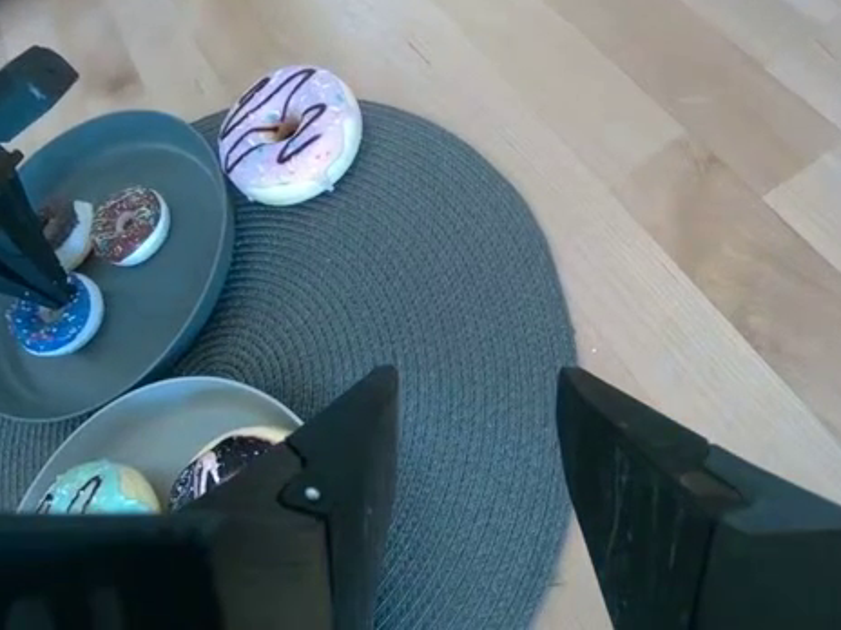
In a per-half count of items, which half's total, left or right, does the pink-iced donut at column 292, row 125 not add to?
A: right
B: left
A: right
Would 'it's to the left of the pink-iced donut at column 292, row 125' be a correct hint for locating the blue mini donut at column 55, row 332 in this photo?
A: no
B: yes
B: yes
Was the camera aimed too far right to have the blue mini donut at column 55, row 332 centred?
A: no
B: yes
B: yes
